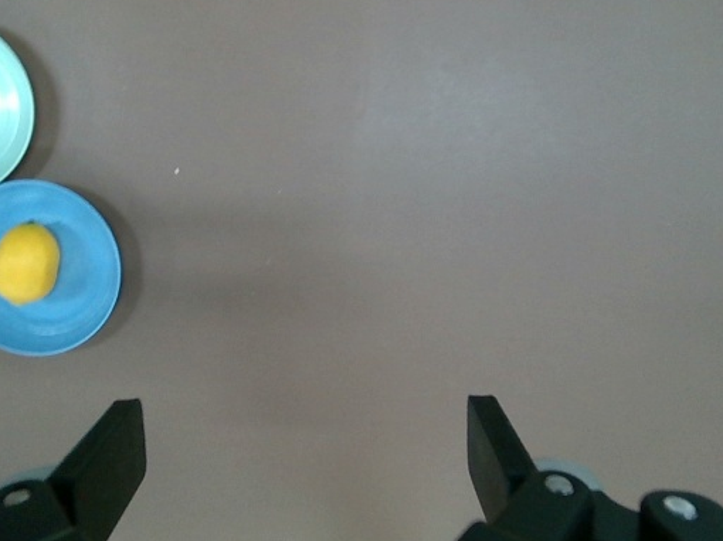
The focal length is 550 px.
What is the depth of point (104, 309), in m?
0.612
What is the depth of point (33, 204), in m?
0.612
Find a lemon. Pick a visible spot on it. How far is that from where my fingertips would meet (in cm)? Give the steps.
Where the fingertips would meet: at (306, 407), depth ≈ 16.4 cm
Lemon: at (27, 264), depth ≈ 56.6 cm
Ahead = object depth − fingertip depth = 56.6 − 16.4 = 40.2 cm
Right of the fingertips ≈ -31.6 cm
Down from the fingertips ≈ -0.1 cm
Straight-line distance = √(ahead² + right² + down²) = √(40.2² + (-31.6)² + (-0.1)²) = 51.1 cm
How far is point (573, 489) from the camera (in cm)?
10.3
